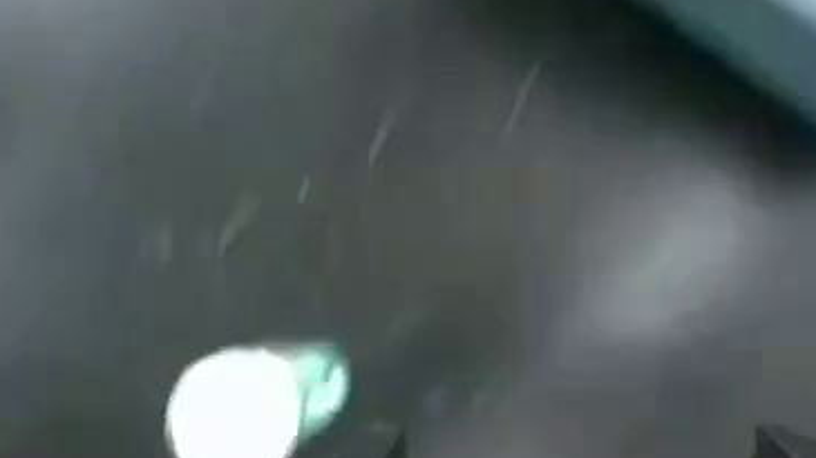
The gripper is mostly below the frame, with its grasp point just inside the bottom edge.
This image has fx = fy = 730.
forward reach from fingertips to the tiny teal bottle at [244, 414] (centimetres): 5.2
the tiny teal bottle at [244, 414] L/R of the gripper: left
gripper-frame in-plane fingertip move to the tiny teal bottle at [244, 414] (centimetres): left 7.3 / down 2.0
